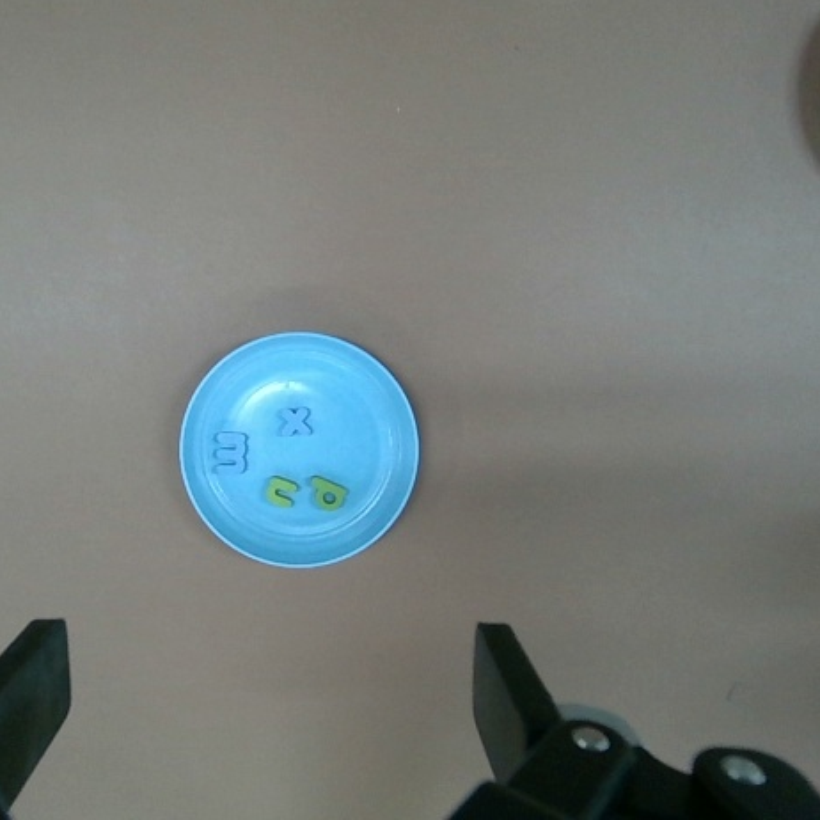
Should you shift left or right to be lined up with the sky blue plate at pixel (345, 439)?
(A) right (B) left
(A) right
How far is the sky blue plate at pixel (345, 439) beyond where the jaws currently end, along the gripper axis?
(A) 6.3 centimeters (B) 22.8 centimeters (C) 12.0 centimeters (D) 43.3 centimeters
(D) 43.3 centimeters
